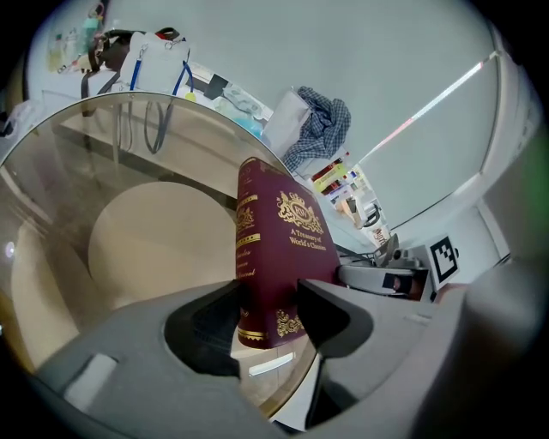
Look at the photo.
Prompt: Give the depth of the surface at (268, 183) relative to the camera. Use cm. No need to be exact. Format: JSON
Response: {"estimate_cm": 14}

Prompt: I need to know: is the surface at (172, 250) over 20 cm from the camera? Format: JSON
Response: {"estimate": true}

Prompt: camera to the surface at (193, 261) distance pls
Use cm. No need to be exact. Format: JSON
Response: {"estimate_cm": 33}

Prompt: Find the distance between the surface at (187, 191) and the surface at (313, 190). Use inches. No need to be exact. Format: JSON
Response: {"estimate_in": 22}

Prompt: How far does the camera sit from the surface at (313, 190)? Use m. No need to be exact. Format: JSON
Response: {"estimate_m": 0.65}

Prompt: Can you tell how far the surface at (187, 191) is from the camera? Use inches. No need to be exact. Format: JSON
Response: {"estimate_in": 16}

